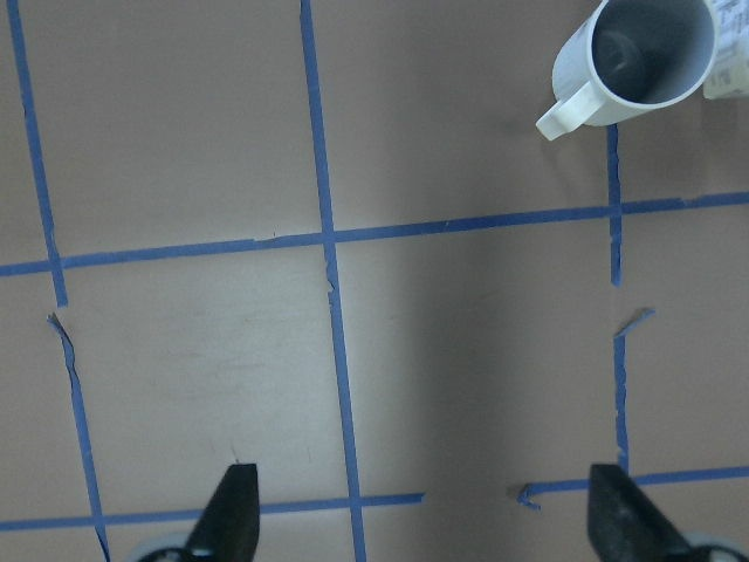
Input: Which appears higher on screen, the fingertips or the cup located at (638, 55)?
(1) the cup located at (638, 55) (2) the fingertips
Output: 1
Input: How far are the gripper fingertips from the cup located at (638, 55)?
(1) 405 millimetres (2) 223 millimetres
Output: 1
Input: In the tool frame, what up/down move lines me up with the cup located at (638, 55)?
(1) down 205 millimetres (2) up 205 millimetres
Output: 2
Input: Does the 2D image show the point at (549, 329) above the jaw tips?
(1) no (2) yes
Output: 2
